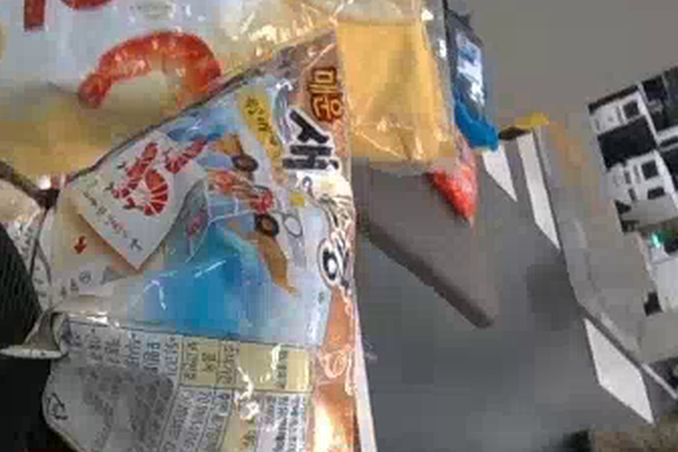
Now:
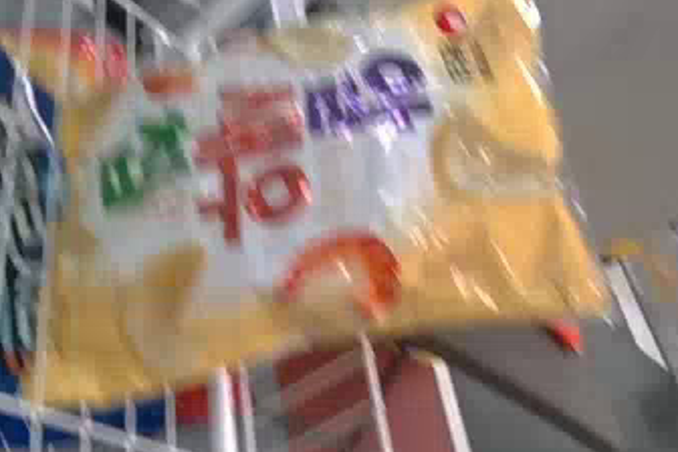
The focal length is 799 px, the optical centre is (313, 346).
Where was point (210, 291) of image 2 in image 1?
[3, 81]
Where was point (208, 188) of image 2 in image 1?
out of view
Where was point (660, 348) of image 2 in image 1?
[557, 229]
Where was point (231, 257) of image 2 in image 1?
[30, 43]
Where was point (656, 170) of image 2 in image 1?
[581, 44]
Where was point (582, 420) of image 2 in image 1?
[461, 288]
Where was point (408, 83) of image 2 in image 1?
out of view
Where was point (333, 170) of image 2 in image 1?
out of view
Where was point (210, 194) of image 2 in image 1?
out of view
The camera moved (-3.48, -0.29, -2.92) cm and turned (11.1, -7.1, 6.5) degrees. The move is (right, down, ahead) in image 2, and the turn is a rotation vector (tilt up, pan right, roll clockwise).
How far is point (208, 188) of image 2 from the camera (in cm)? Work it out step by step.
Match in image 1: out of view, so can't triangulate
Estimated depth ≈ 32.5 cm
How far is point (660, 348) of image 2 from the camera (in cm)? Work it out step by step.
Match in image 1: (557, 229)
Lens distortion: small
With the camera's turn undone = (557, 229) rotated by (-11.1, 7.1, -6.5) degrees = (659, 349)
Parallax in x = 659 - 660 = -1 px, too small to triangulate
Estimated depth ≈ 532.8 cm
